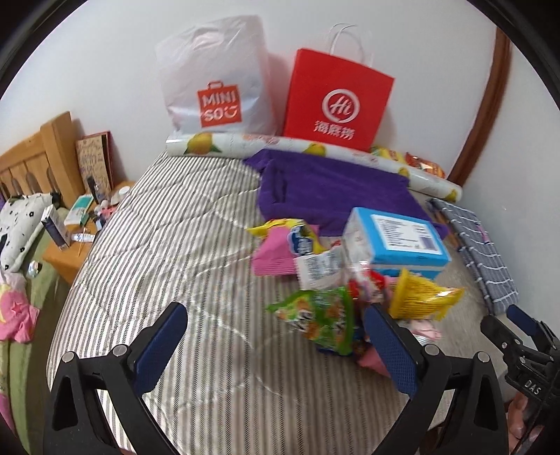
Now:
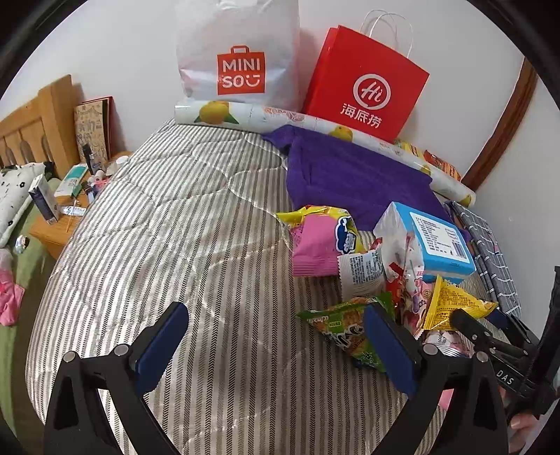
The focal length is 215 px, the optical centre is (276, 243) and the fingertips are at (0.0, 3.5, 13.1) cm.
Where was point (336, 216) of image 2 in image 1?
[290, 225]
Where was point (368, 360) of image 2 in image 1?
[325, 343]
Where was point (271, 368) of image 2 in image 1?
[245, 351]
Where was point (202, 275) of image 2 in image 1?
[191, 281]
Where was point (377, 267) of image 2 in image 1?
[335, 265]
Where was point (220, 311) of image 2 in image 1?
[204, 307]
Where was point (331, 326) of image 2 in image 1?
[289, 314]
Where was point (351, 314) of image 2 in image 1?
[300, 302]
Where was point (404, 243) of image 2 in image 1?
[364, 242]
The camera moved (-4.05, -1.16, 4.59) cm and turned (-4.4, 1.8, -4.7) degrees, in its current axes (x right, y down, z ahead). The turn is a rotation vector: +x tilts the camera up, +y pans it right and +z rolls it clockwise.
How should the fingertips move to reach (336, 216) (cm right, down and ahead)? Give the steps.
Match in image 1: (290, 225)
Lens distortion: small
Corrected for the turn = (290, 225) rotated by (4.4, -1.8, 4.7) degrees = (285, 209)
Disparity in x = 285 − 336 = -51 px
Pixels from centre = 285 − 276 = 9 px
Depth = (focal length × move right − pixels from centre × move ahead) ÷ disparity = (215 × (-4.05) − 9 × 4.59) ÷ (-51) = (-870.75 − 41.31) ÷ (-51) = -912.06 ÷ (-51) = 17.9 cm
Right of the camera ≈ 5.2 cm
Down from the camera ≈ -2.3 cm
From the fingertips = (right, down, depth) − fingertips = (5.2, -2.3, 17.9) − (0.0, 3.5, 13.1) = (5.2, -5.8, 4.8) cm
Between the fingers? no
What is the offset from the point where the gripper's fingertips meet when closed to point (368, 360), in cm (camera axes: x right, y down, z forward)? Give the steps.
Match in image 1: (325, 343)
Lens distortion: too large to triangulate
Depth ≈ 14.3 cm
Right of the camera ≈ 7.4 cm
Down from the camera ≈ 9.4 cm
From the fingertips = (right, down, depth) − fingertips = (7.4, 9.4, 14.3) − (0.0, 3.5, 13.1) = (7.4, 5.9, 1.2) cm
Between the fingers? no
